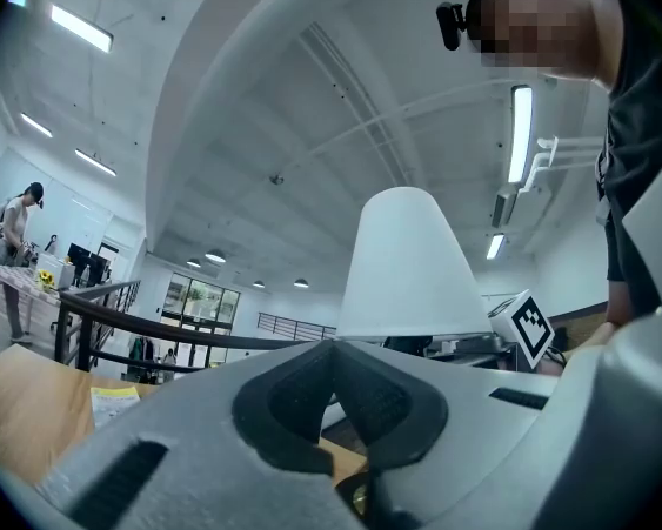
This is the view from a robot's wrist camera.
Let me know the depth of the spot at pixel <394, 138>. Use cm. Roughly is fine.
190
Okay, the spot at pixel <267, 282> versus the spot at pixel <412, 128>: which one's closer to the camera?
spot at pixel <412, 128>
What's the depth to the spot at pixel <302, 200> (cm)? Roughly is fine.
385
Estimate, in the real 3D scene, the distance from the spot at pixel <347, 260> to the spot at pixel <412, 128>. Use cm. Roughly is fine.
511
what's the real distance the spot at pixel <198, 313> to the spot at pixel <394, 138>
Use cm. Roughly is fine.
941
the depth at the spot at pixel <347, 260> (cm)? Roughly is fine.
666
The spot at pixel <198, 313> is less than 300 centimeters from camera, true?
No.
